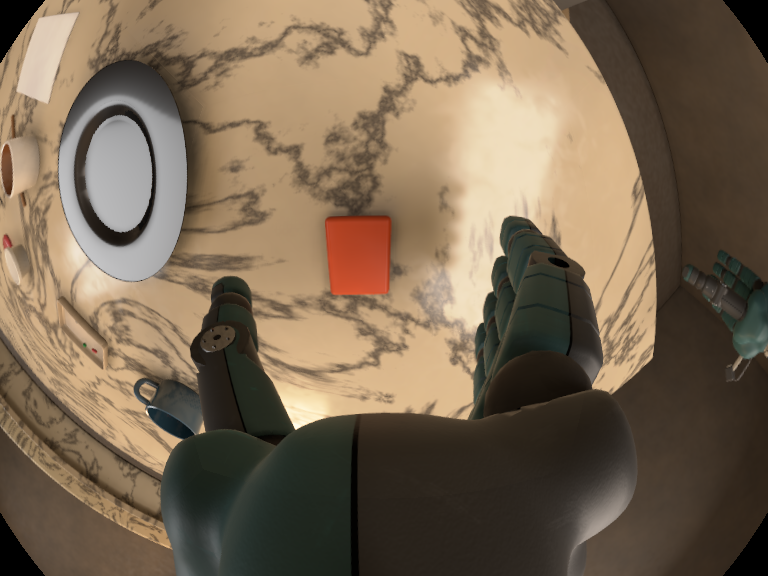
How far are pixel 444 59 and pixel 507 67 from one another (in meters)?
0.055

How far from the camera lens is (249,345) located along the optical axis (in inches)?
4.21

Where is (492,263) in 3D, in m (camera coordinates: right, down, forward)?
(0.106, -0.024, 0.247)

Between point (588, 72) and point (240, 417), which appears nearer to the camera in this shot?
point (240, 417)

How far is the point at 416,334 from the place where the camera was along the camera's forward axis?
0.945ft

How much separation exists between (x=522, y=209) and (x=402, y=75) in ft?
0.514

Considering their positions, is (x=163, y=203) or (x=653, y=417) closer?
(x=163, y=203)

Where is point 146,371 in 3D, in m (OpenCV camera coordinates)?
(-0.403, 0.142, 0.312)

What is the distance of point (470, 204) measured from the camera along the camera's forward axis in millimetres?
216

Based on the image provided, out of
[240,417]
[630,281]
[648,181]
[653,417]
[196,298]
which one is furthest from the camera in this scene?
[653,417]

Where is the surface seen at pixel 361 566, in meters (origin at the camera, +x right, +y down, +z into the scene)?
(-0.002, 0.025, 0.015)

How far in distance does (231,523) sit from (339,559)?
1.9cm

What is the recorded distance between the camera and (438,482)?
0.023 meters

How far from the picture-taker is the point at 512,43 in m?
0.138

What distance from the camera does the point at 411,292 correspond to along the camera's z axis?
259mm

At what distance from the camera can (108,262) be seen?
0.635 feet

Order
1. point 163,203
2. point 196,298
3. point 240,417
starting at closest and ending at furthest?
point 240,417, point 163,203, point 196,298

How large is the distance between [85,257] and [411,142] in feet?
1.432

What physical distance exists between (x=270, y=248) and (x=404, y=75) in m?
0.184

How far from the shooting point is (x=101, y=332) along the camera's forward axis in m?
0.266

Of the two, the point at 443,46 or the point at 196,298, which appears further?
the point at 196,298

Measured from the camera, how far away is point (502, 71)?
15.3 centimetres

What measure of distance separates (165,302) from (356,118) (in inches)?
11.44
